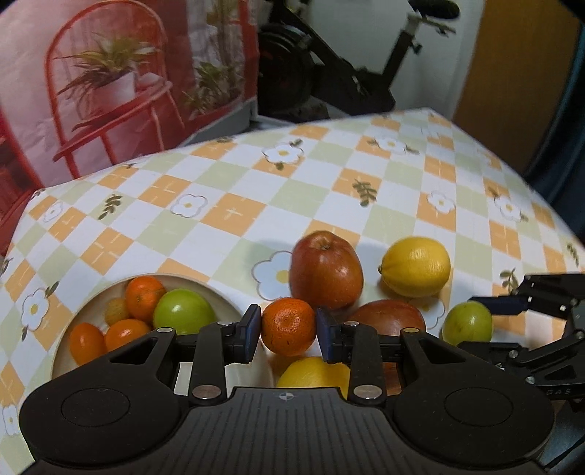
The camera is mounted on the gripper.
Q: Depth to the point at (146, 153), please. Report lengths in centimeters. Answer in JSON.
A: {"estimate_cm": 78.1}
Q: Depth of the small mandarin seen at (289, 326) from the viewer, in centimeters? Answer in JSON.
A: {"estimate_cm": 15.1}
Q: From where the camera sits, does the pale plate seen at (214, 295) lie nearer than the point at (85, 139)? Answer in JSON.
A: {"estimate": true}
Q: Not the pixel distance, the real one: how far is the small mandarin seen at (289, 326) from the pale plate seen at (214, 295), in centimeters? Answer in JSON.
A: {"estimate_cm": 8.4}
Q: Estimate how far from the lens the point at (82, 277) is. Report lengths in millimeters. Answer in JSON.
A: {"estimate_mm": 242}
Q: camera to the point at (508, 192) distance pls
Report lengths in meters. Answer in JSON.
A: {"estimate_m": 0.343}
